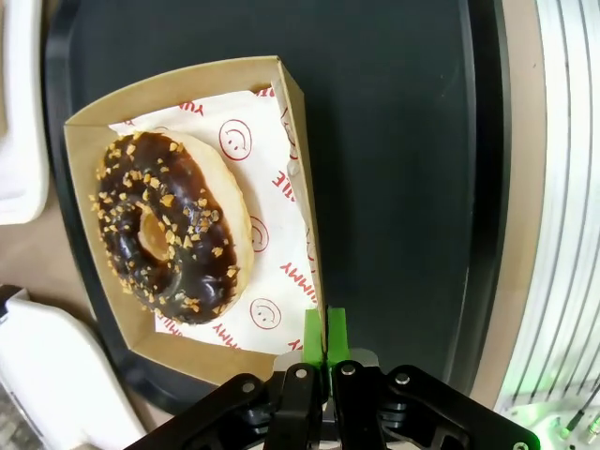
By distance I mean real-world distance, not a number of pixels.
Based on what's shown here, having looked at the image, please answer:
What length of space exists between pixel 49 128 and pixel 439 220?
25.1cm

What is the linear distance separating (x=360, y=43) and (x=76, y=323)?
303 millimetres

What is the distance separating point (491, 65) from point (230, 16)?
13.4cm

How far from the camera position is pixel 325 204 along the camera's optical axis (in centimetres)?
17.6

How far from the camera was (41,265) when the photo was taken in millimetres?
245

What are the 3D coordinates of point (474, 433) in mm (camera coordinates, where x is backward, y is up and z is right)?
(-68, -52, 45)

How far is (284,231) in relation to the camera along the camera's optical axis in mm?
157

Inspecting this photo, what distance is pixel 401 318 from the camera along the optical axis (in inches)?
7.50

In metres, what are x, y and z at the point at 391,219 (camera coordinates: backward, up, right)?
(-0.172, 0.005, 0.047)

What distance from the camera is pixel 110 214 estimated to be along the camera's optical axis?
0.483 ft

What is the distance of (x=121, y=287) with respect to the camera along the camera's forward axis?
7.08 inches

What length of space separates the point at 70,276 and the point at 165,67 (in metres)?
0.190

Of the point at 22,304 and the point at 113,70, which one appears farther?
the point at 22,304

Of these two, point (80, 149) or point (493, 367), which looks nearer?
point (80, 149)

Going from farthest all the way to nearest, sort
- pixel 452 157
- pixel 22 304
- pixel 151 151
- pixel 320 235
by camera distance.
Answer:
pixel 22 304 > pixel 320 235 > pixel 452 157 > pixel 151 151

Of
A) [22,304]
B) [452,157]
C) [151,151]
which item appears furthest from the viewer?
[22,304]

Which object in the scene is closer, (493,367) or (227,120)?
(227,120)

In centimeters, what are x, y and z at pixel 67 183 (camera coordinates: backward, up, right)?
(-19.6, 3.2, -16.0)

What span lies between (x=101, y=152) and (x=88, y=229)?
0.139 ft

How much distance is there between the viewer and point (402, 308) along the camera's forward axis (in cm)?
18.8

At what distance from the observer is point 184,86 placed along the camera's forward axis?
0.434ft

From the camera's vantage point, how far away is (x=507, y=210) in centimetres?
15.6

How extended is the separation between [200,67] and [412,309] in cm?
16.7
